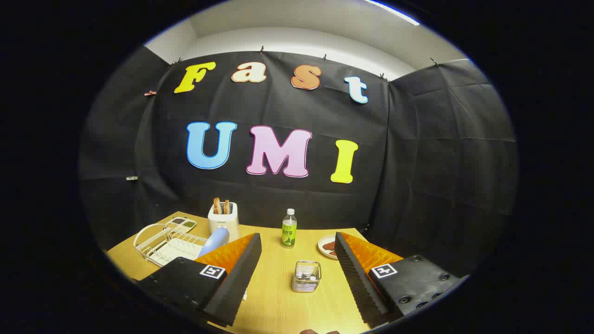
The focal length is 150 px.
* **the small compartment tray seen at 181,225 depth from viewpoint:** 531mm
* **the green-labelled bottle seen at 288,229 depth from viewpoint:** 556mm
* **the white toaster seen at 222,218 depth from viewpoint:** 494mm
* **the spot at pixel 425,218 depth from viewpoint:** 657mm
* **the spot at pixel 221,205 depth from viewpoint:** 603mm
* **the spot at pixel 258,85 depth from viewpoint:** 748mm
